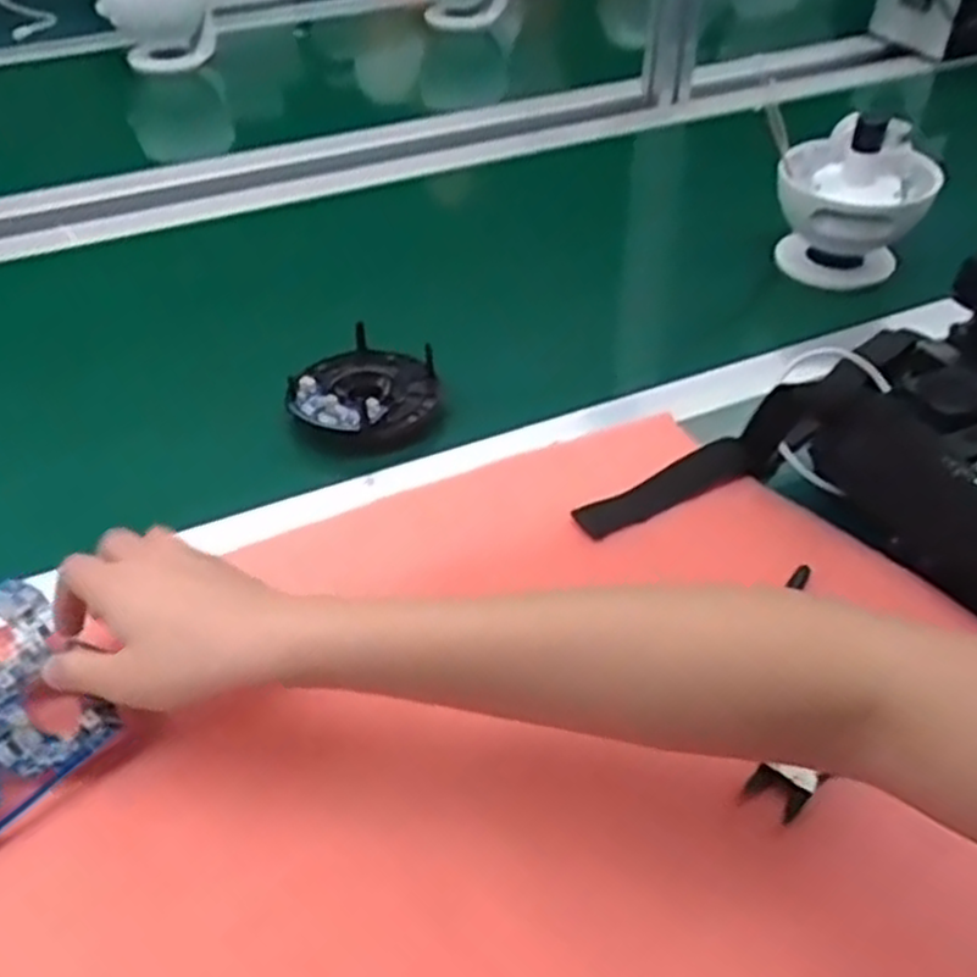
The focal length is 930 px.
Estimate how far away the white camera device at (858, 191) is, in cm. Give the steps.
Edges: (858, 112), (858, 290)
Physical size ≈ 14.5 cm
Apparent size = 290 − 112 = 178 px
Depth = focal length × physical size / apparent size = 930 × 14.5 / 178 = 75.8 cm
